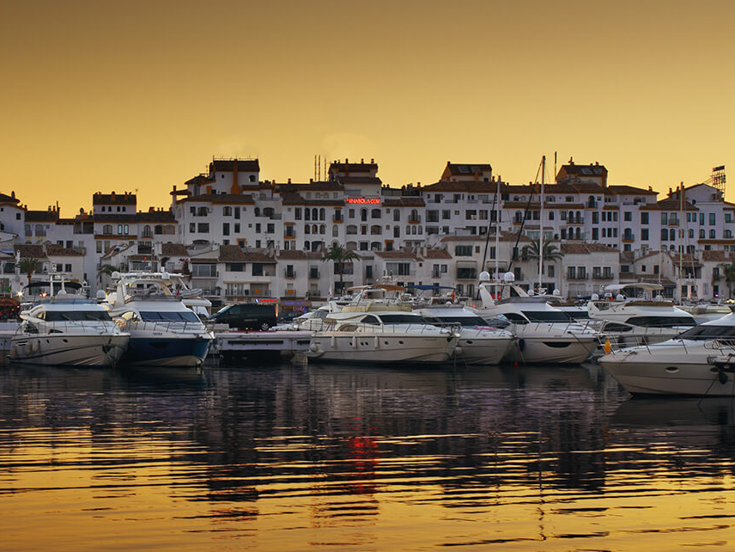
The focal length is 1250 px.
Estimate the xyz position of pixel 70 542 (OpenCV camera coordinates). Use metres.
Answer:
(-3.30, 2.97, 13.72)

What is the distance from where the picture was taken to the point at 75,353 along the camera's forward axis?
4414 centimetres

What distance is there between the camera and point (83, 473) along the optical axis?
19001mm

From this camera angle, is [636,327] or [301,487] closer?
[301,487]

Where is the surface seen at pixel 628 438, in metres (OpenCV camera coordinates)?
(4.99, 3.13, 24.78)

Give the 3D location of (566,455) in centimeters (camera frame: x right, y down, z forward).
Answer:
(340, 309, 2216)

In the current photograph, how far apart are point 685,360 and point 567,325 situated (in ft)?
58.9

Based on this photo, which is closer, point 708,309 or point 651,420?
point 651,420

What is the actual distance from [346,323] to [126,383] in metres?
13.7

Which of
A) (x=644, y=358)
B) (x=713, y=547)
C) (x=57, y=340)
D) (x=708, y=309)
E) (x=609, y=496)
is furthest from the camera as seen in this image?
(x=708, y=309)

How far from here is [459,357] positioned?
48679mm

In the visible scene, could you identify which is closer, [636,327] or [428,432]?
[428,432]

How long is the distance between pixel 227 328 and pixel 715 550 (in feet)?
151

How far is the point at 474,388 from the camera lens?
38212 mm

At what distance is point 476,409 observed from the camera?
30.8 metres

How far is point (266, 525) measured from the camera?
14884mm

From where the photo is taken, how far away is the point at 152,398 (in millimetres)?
33110

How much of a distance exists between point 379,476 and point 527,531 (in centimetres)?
460

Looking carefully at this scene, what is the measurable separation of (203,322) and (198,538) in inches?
1389

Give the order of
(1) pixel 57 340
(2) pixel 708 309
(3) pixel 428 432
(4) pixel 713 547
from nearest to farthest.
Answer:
(4) pixel 713 547 < (3) pixel 428 432 < (1) pixel 57 340 < (2) pixel 708 309

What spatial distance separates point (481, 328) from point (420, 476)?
3035 centimetres

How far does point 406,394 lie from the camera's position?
35599 mm

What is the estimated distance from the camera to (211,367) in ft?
157
